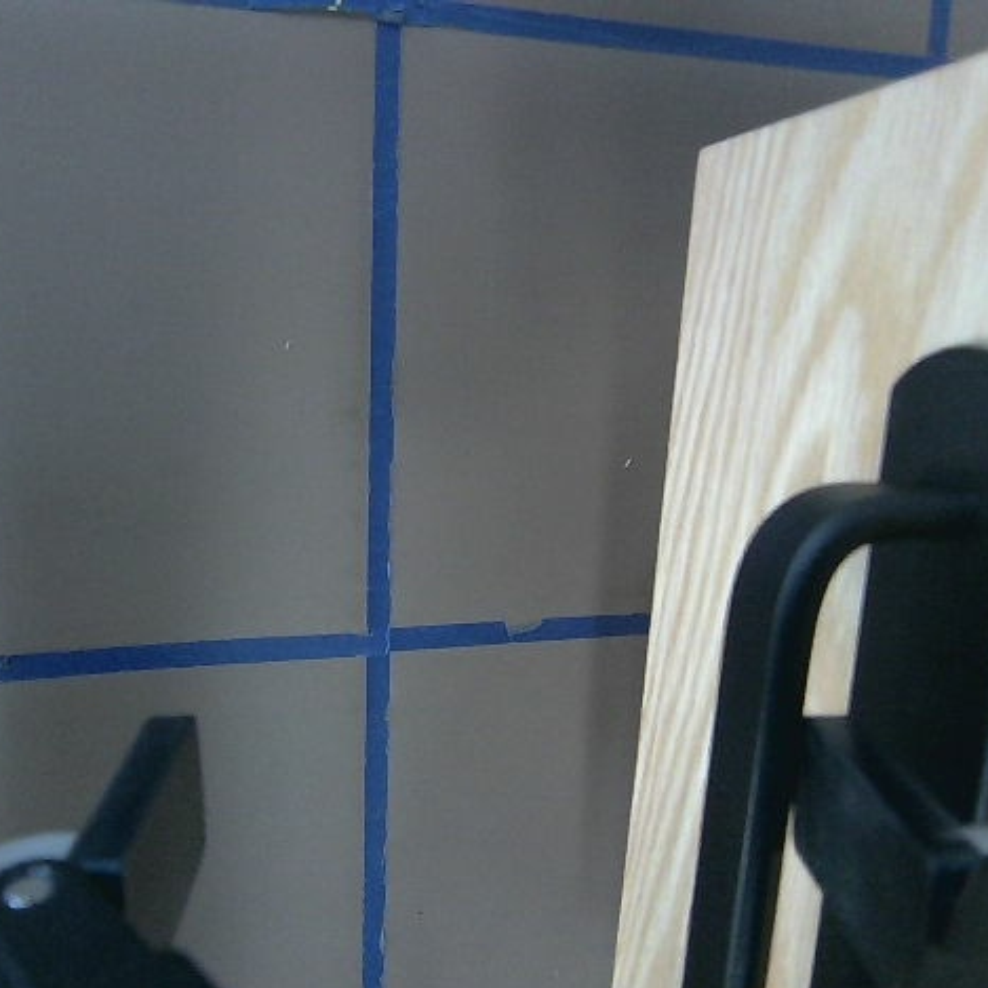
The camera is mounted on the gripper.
wrist frame vert delta from the gripper's centerline to the handle at (x=763, y=738) (m; positive means down):
-0.011
hand lateral shift for the handle at (x=763, y=738) (m; use signs: + is right):
0.036
